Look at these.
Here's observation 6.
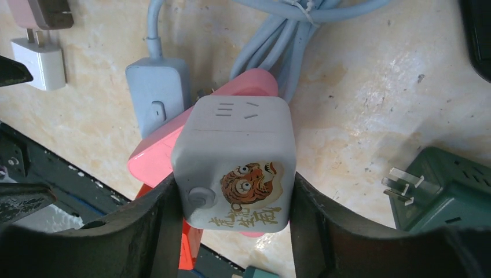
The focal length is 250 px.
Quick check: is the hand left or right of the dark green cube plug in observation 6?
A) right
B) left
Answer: B
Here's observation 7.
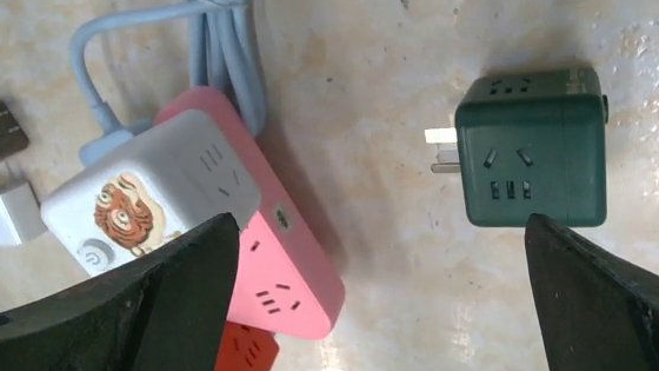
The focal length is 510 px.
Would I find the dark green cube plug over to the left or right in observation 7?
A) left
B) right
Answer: B
